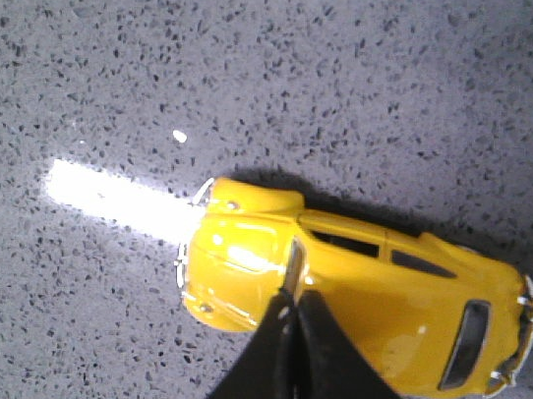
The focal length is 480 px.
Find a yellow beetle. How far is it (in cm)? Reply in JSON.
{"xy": [442, 316], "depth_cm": 13.0}
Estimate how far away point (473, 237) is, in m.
0.160
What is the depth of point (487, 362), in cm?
13.6
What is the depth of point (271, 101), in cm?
16.5
